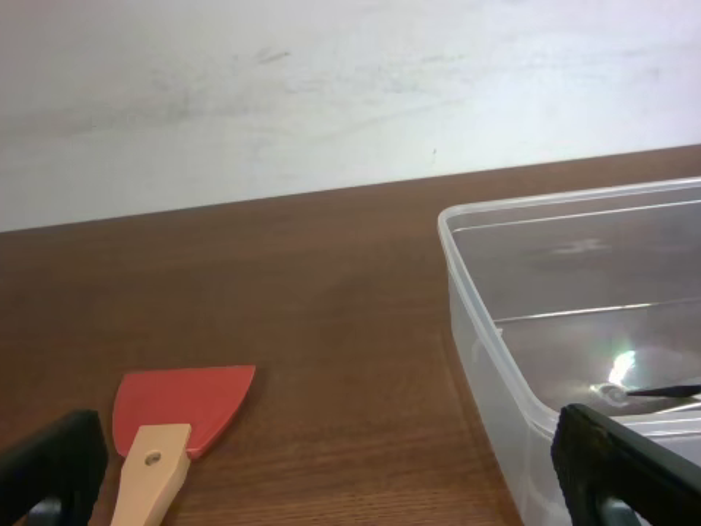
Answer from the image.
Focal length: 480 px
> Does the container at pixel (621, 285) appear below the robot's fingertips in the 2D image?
No
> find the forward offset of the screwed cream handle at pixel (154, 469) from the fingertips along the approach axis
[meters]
0.119 m
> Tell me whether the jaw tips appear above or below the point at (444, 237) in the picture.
Below
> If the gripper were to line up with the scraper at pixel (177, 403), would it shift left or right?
Left
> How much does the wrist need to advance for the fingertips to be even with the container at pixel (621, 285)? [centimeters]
23.9 cm
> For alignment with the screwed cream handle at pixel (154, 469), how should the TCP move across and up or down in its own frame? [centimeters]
Left by 10.2 cm, down by 15.2 cm
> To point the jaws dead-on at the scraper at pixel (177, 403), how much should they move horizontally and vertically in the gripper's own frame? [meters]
Left by 0.103 m, down by 0.148 m
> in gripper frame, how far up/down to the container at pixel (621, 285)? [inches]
Down by 3.8 in
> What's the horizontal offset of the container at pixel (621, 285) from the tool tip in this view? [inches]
Right by 8.5 in
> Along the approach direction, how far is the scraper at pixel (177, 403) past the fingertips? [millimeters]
169 mm
